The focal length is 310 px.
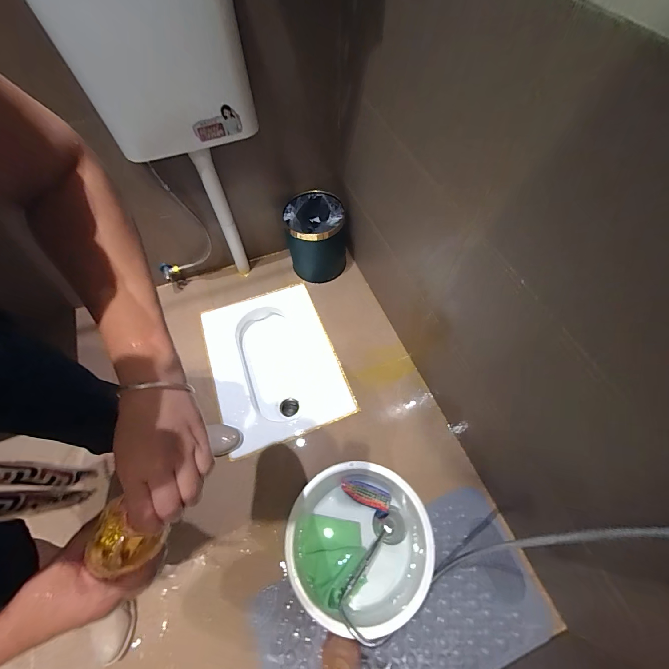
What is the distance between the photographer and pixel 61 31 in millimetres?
621

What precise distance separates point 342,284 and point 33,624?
113.6 cm

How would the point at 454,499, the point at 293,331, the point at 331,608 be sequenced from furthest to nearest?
the point at 293,331
the point at 454,499
the point at 331,608

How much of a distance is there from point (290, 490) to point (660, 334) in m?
0.929

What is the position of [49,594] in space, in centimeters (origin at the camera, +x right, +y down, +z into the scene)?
(-26.1, 23.8, 28.6)

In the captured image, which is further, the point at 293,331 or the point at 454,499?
the point at 293,331

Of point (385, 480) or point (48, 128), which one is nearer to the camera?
point (48, 128)

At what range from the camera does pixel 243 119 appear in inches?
32.24

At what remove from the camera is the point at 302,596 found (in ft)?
2.286

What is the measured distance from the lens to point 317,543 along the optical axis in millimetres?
819

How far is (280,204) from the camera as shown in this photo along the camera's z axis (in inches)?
49.18

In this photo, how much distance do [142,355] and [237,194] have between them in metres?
1.127

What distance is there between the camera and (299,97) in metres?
1.018

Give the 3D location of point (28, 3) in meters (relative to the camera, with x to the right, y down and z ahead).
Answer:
(-0.562, -0.605, 0.591)

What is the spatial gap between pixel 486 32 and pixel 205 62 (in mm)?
577

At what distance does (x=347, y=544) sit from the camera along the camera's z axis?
82.0 cm

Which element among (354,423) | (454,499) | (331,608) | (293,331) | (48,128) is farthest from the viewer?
(293,331)

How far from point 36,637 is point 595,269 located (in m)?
0.855

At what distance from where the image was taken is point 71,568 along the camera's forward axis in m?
0.301

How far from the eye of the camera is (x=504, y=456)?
0.856 metres

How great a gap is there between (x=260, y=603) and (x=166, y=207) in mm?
1180

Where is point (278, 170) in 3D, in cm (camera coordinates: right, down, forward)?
(-21.1, -61.3, 118.9)
